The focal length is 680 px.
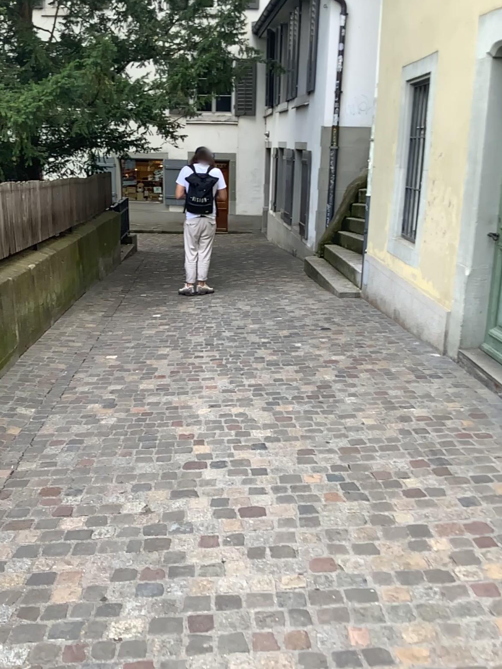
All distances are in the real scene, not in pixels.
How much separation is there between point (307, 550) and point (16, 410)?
233cm

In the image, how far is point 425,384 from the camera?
14.6 feet

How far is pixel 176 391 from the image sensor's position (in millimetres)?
4539

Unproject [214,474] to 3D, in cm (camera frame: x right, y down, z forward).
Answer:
(-18, 67, 323)

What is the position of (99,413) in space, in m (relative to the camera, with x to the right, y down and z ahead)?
(-0.92, 0.49, 4.11)

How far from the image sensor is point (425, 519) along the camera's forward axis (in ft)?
9.00

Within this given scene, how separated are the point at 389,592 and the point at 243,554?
0.56m

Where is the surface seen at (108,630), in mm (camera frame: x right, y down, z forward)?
(-443, 926, 2098)

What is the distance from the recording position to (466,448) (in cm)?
344

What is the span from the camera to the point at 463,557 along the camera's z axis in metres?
2.47

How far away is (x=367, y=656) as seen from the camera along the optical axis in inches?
77.4

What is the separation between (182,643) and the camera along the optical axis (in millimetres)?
2030

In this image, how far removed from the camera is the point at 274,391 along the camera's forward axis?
4.45m

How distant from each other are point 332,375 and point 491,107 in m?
2.08

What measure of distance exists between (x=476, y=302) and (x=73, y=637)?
3.67 meters

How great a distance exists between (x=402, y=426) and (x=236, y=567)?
162cm

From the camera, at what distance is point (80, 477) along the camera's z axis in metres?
3.22
